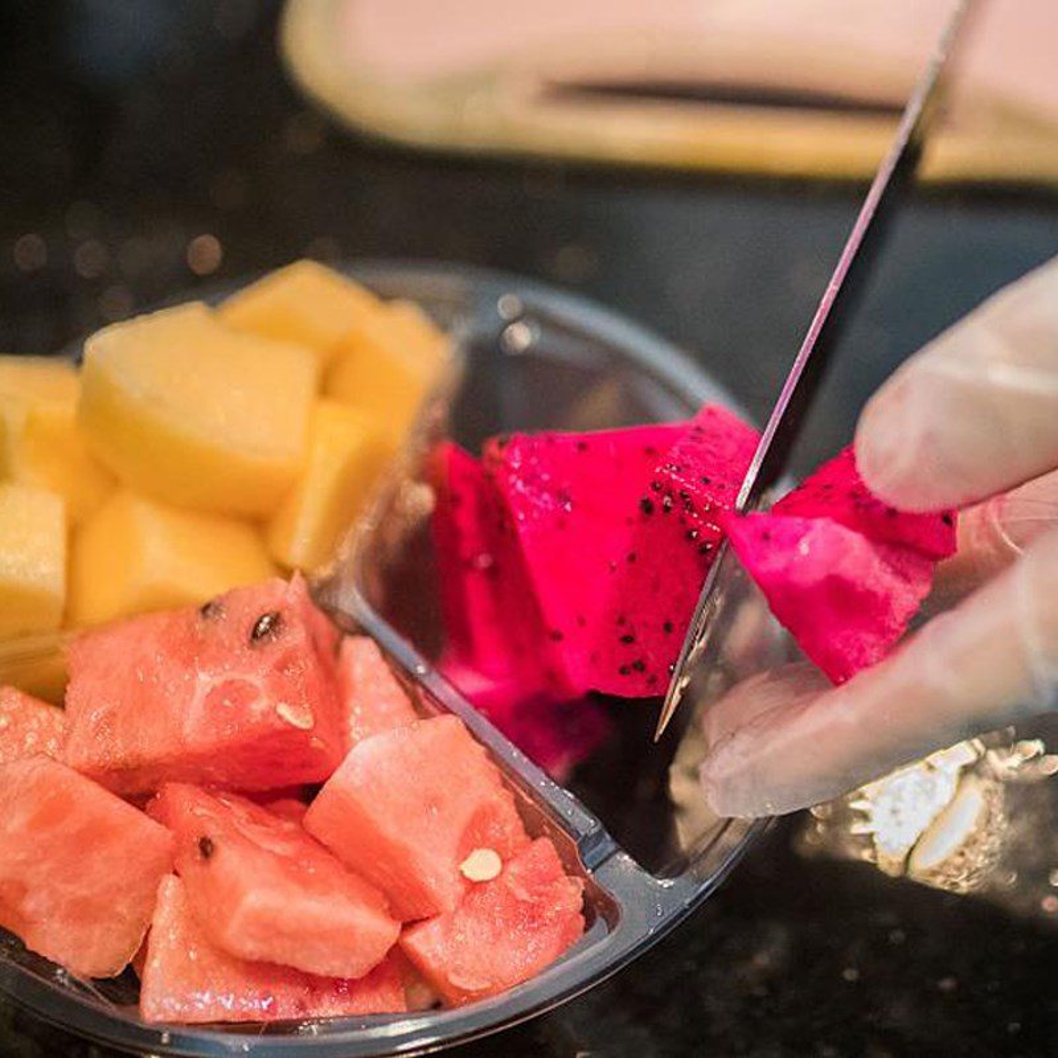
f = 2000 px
What's the grasp width for the cantaloupe cube at pixel (199, 409) in cm? Reply in plain English. Answer: Around 4.3 centimetres across.
Whats the length of the dragon fruit piece at pixel (668, 556)
Give it in cm. Reply in plain English. Answer: It comes to about 5.2 centimetres.
Range to the dragon fruit piece at pixel (668, 556) in cm? Reply in plain English. Answer: 33.8 centimetres, roughly.
